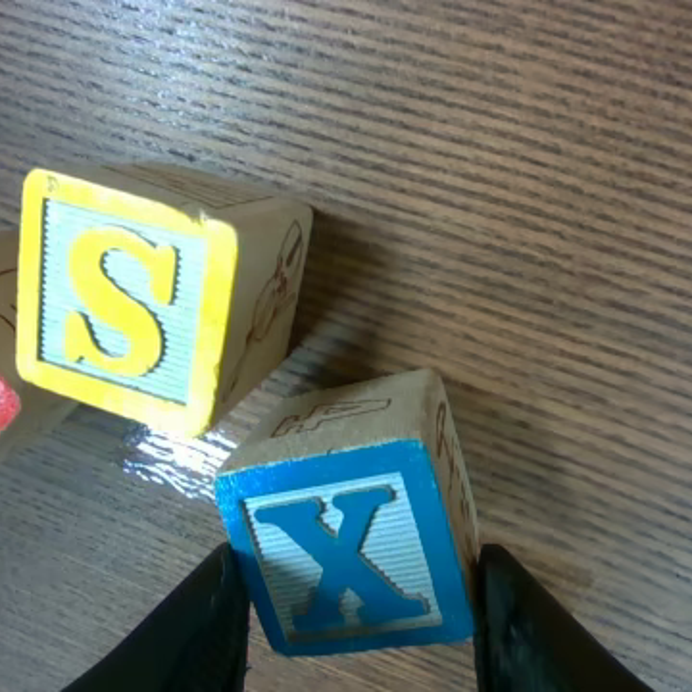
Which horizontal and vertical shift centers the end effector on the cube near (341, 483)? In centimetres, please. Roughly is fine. Translate 0 cm to the left and 2 cm up.
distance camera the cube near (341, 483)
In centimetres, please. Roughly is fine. Its depth is about 8 cm.
